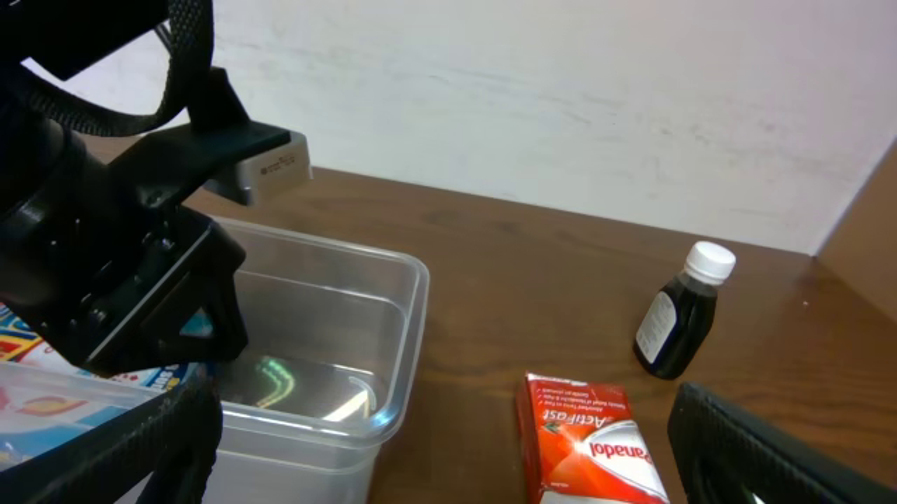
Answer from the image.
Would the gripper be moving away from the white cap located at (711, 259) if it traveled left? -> Yes.
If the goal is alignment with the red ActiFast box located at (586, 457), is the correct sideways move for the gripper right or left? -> right
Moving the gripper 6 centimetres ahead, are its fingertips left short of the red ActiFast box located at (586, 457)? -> Yes.
